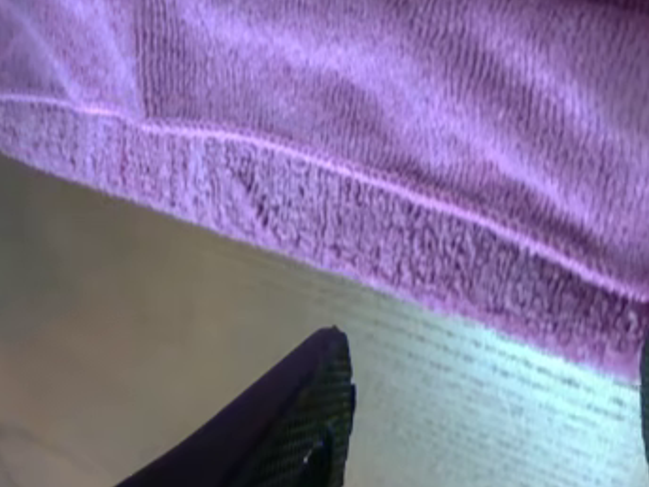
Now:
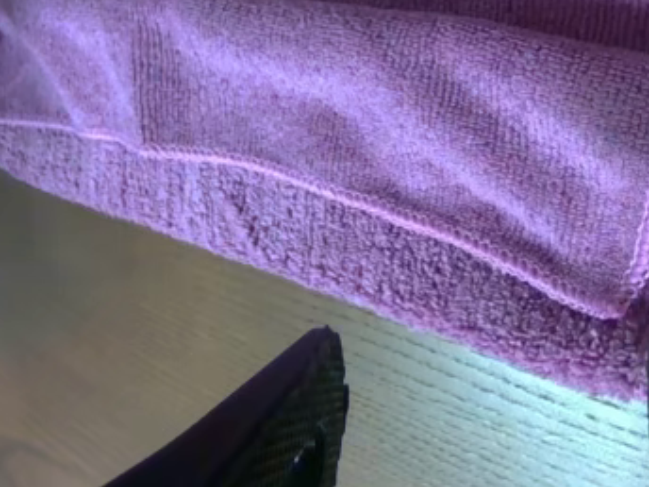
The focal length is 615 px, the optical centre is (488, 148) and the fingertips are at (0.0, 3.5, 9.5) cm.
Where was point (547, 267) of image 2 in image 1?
[580, 247]
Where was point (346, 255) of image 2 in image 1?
[362, 235]
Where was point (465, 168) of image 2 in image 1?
[494, 144]
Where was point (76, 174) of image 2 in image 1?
[72, 151]
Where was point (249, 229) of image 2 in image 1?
[258, 208]
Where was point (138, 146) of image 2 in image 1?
[140, 120]
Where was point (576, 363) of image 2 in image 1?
[613, 346]
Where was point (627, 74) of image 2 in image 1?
out of view
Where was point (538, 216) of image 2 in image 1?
[573, 193]
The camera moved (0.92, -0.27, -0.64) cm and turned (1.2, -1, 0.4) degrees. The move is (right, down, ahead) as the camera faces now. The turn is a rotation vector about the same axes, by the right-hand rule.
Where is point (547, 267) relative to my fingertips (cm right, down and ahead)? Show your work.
In image 1: (580, 247)
Lens distortion: small
Without the rotation = (580, 247) rotated by (-1.2, 1, -0.4) degrees = (592, 260)
Disparity in x = 592 - 547 = 45 px
Pixels from centre = 592 - 488 = 104 px
Depth = (focal length * move right - pixels from centre * move ahead) / disparity = (615 * 0.92 - 104 * (-0.64)) / 45 = (565.8 - (-66.56)) / 45 = 632.36 / 45 = 14.1 cm
Right of the camera = (x - centre x) * depth / focal length = (547 - 488) * 14.1 / 615 = 1.4 cm
Down from the camera = (y - centre y) * depth / focal length = (267 - 148) * 14.1 / 615 = 2.7 cm
From the fingertips = (right, down, depth) - fingertips = (1.4, 2.7, 14.1) - (0.0, 3.5, 9.5) = (1.4, -0.8, 4.6) cm
Between the fingers? no
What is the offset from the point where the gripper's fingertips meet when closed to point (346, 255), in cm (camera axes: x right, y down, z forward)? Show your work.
In image 1: (362, 235)
Lens distortion: small
Without the rotation = (362, 235) rotated by (-1.2, 1, -0.4) degrees = (373, 249)
Disparity in x = 373 - 346 = 27 px
Pixels from centre = 373 - 488 = -115 px
Depth = (focal length * move right - pixels from centre * move ahead) / disparity = (615 * 0.92 - (-115) * (-0.64)) / 27 = (565.8 - 73.6) / 27 = 492.2 / 27 = 18.2 cm
Right of the camera = (x - centre x) * depth / focal length = (346 - 488) * 18.2 / 615 = -4.2 cm
Down from the camera = (y - centre y) * depth / focal length = (255 - 148) * 18.2 / 615 = 3.2 cm
From the fingertips = (right, down, depth) - fingertips = (-4.2, 3.2, 18.2) - (0.0, 3.5, 9.5) = (-4.2, -0.3, 8.7) cm
Between the fingers? no
